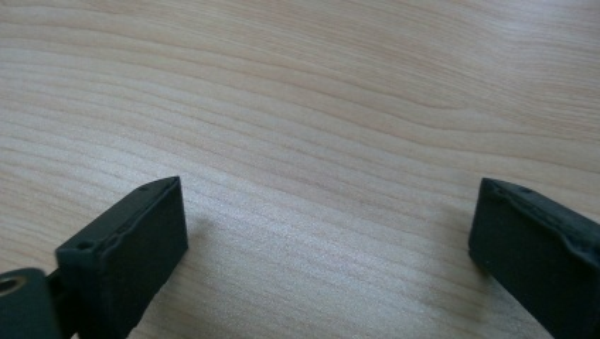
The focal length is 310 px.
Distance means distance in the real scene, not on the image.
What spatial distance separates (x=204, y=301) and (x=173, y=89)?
8.6 cm

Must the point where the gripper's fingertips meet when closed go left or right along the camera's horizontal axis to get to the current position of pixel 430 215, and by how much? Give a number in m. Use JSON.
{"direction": "right", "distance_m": 0.037}

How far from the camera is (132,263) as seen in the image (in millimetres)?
63

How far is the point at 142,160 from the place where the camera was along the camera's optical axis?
0.117 m

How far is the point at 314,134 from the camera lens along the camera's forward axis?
12.1 cm

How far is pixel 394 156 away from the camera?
0.117m

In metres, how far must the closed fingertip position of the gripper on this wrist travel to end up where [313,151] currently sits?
0.015

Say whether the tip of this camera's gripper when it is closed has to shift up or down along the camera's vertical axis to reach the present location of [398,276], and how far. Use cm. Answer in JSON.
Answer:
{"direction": "down", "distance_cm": 2.8}

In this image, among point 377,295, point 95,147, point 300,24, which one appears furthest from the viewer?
point 300,24

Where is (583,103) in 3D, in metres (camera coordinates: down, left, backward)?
(-0.027, -0.117, -0.126)

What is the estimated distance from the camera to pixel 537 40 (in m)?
0.141

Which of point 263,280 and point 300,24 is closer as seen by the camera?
point 263,280

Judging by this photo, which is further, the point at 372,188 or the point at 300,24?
the point at 300,24

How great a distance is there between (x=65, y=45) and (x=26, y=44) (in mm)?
19

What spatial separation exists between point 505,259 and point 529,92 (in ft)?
0.299

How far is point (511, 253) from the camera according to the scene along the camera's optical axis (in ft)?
0.232

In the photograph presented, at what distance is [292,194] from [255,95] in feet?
0.154

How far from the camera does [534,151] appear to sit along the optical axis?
11.7 centimetres

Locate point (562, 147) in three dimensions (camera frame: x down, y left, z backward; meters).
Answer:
(-0.008, -0.102, -0.118)

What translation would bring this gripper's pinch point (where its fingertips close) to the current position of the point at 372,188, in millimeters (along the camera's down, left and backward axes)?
(0, -18, 1)

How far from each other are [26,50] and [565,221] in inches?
8.13

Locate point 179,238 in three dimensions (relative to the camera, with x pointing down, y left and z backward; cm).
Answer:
(1.9, 3.3, -8.3)

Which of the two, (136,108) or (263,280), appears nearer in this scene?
(263,280)

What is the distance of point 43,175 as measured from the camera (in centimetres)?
11.4

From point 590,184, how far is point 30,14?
255 mm

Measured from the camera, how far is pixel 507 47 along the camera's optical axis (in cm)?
13.9

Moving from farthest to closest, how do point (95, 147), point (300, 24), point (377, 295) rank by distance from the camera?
point (300, 24) → point (95, 147) → point (377, 295)
